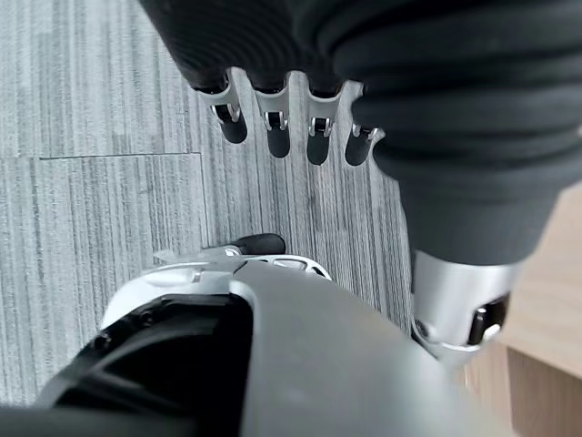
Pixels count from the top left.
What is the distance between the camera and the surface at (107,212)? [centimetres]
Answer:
58.3 cm
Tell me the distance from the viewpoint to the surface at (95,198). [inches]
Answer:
22.8 in
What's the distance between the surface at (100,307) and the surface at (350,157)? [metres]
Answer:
0.623 m
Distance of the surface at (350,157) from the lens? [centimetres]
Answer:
17.0 cm
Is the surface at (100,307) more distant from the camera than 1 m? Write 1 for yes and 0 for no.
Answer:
0
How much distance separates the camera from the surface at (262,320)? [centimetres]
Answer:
9.2 cm
